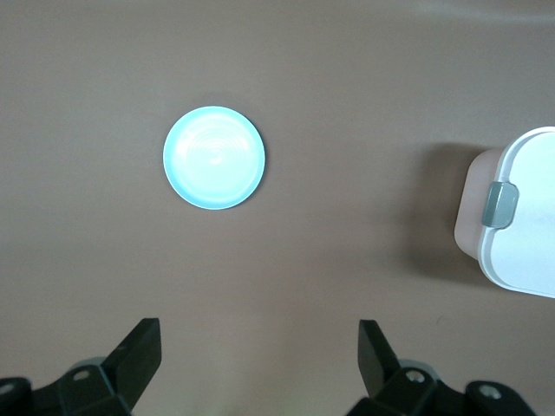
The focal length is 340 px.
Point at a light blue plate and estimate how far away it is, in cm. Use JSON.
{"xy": [214, 158], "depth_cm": 61.8}
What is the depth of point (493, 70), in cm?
59.2
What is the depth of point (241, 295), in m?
0.657
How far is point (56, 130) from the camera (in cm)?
62.4
